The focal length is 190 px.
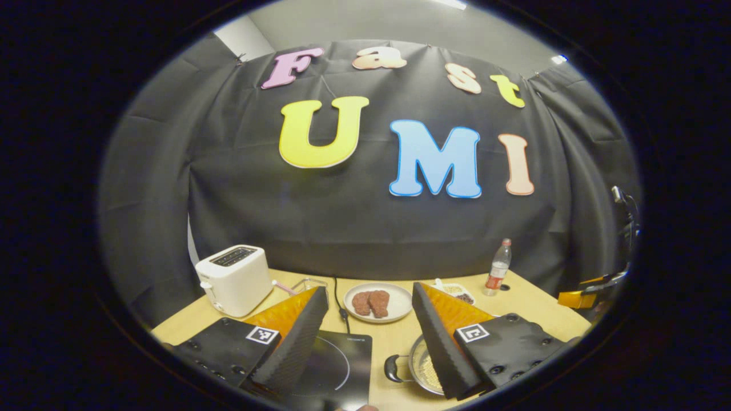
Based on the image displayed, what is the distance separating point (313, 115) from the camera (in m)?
0.64

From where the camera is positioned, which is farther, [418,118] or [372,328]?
[418,118]

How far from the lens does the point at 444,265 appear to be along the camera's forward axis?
665 mm

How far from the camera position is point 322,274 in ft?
2.25

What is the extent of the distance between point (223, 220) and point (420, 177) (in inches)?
33.67

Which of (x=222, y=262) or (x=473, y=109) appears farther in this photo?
(x=473, y=109)

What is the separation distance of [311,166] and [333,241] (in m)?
0.32

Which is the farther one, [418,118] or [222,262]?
[418,118]

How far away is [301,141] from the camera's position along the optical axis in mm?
621

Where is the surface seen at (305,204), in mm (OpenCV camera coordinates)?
(-220, -15, 639)

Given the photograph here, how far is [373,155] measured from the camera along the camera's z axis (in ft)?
2.04

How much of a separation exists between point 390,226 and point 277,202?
437 millimetres

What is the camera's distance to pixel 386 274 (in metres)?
0.68

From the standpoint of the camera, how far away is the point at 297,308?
0.10 meters

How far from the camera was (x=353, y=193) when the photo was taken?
634mm

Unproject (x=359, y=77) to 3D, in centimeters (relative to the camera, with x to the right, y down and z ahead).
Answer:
(-2.9, -67.9, 64.1)

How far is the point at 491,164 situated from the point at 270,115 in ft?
3.21

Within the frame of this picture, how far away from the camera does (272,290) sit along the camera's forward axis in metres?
0.52

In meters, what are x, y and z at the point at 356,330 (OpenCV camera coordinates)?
(-0.025, 0.359, 0.372)

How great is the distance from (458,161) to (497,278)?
510mm

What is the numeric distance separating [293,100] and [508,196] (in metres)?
1.06
